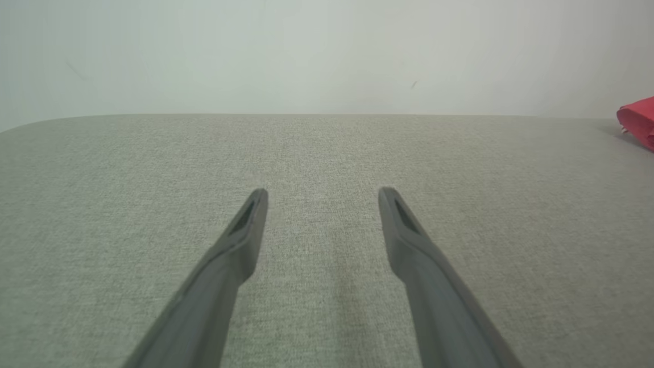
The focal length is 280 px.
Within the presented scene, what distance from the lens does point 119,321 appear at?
125mm

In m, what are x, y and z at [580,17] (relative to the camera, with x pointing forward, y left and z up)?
(0.494, -0.470, 0.309)

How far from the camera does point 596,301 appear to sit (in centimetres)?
15.1

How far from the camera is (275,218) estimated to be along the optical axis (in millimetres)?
184

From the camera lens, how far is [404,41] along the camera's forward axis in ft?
1.586

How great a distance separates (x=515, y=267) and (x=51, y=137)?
1.438ft

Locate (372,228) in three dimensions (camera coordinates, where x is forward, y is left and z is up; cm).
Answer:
(18.2, -3.0, -3.0)

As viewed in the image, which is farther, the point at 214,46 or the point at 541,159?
the point at 214,46

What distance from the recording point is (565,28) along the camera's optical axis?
0.503 metres

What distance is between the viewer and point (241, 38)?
444 millimetres

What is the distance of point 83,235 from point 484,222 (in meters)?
0.267

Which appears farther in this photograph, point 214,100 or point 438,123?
point 214,100

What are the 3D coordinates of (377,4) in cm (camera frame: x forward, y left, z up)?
(44.7, -8.2, 29.2)

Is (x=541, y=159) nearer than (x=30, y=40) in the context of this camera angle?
Yes

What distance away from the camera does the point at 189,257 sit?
155 millimetres

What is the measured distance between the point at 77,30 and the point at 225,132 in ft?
1.137

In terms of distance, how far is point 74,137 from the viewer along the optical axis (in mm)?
276

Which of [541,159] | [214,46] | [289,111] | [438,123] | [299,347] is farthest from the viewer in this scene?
[289,111]

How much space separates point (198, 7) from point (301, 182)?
1.234 feet

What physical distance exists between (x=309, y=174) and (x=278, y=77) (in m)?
0.324

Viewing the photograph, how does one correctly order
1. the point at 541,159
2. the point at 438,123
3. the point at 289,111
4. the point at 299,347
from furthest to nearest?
the point at 289,111 > the point at 438,123 > the point at 541,159 > the point at 299,347

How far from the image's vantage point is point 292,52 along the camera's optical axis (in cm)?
46.8

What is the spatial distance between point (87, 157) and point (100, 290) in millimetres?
161
